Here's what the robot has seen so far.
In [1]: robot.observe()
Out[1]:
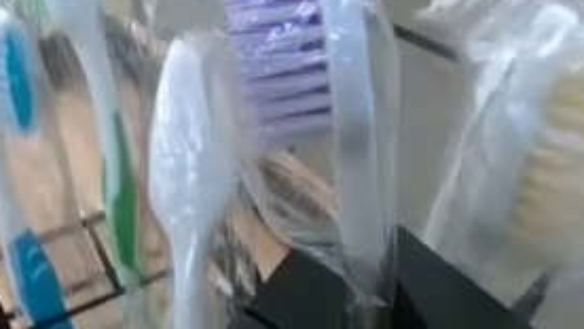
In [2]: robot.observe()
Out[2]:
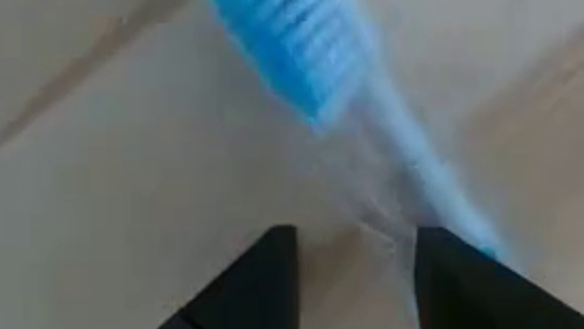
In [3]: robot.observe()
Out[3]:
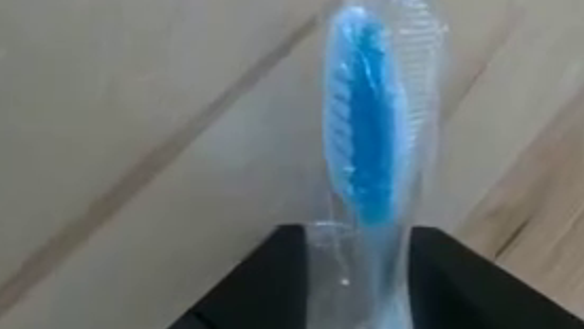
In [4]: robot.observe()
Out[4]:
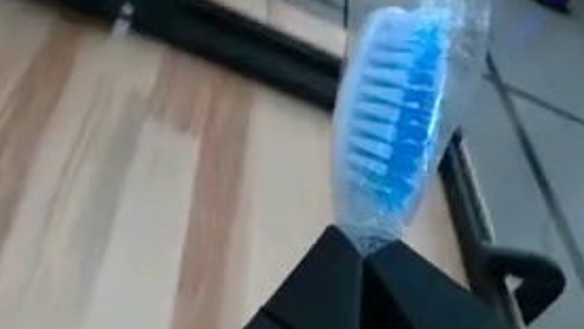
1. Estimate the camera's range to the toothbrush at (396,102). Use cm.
10.1 cm
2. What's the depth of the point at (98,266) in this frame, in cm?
38.2 cm
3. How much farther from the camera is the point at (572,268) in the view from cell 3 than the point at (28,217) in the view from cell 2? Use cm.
3.3 cm
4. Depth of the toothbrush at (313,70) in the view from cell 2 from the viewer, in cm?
9.8 cm
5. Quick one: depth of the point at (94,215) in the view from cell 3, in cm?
9.9 cm
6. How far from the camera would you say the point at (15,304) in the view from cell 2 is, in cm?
10.1 cm
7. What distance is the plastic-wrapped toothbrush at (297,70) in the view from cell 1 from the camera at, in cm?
8.4 cm
